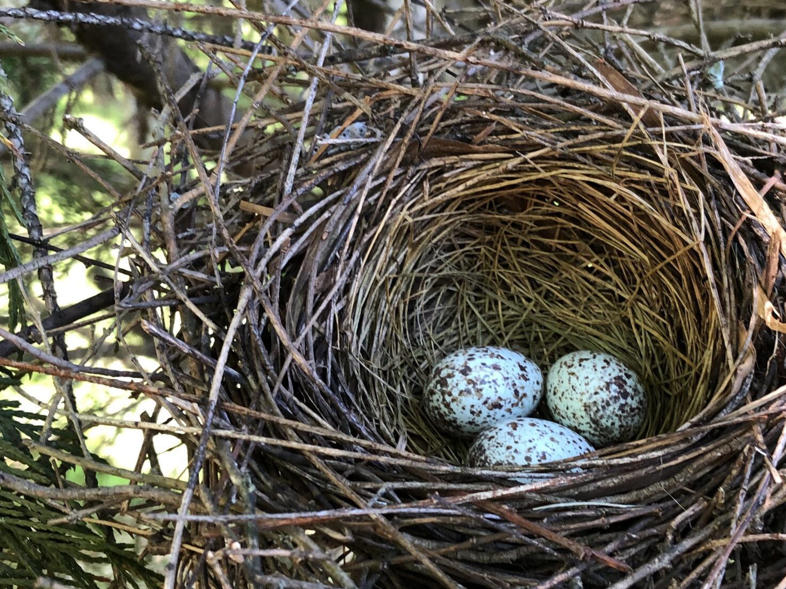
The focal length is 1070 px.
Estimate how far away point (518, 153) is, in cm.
20.1
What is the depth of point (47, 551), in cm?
15.6
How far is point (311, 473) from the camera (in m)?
0.15
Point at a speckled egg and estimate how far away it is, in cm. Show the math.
Location: (525, 444)
Edge pixels: (468, 451), (585, 440)
Span in pixels = sqrt((585 - 468)^2 + (451 - 440)^2) = 118 px
Actual span: about 2.2 cm
Distance = focal length * actual span / span in pixels = 1070 * 2.2 / 118 = 19.9 cm
